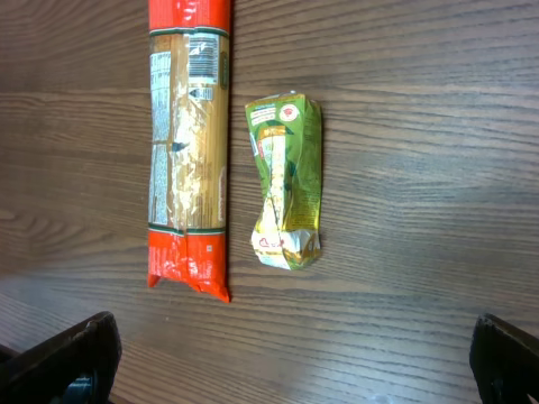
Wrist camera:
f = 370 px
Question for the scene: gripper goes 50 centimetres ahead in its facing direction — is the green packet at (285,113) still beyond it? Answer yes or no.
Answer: No.
